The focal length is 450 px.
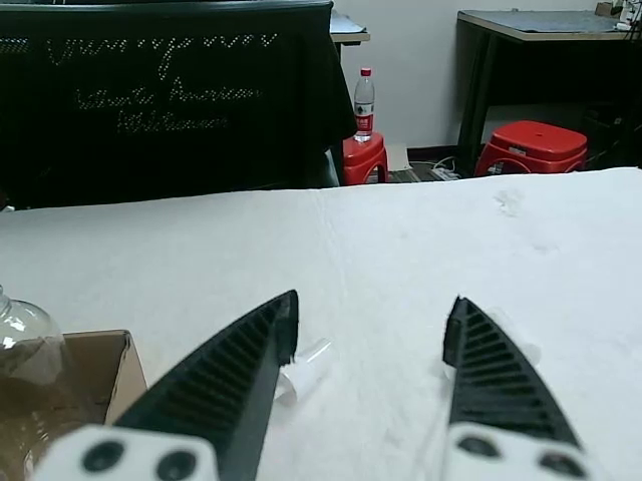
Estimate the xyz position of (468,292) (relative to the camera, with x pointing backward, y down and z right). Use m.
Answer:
(-0.347, 0.039, 0.107)

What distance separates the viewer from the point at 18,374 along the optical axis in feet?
0.62

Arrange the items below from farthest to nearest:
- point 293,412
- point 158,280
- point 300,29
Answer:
point 300,29 → point 158,280 → point 293,412

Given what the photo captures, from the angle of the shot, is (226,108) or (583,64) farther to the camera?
(583,64)

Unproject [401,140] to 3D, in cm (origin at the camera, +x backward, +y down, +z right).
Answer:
(-227.3, -50.3, 36.4)

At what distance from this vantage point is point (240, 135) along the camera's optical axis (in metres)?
0.59

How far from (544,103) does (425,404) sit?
2241 millimetres

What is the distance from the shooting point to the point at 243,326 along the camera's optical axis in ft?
0.39

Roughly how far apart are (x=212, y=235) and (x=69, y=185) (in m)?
0.30

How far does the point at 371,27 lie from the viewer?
1974 millimetres

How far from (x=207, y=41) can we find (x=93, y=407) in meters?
0.39

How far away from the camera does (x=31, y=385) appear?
196 millimetres

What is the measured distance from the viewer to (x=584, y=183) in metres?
0.51

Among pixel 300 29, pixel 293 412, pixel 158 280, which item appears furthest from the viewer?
pixel 300 29

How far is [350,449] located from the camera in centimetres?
23.8

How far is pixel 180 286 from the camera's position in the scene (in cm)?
35.3

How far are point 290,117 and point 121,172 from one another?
0.753ft

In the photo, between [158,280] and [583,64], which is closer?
[158,280]

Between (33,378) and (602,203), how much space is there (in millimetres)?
501

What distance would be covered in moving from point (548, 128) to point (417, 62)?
72.7 centimetres

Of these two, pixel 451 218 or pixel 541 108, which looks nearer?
pixel 451 218

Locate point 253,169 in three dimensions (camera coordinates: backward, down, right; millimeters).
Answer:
(-633, -99, -106)

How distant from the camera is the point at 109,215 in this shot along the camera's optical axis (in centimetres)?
44.0
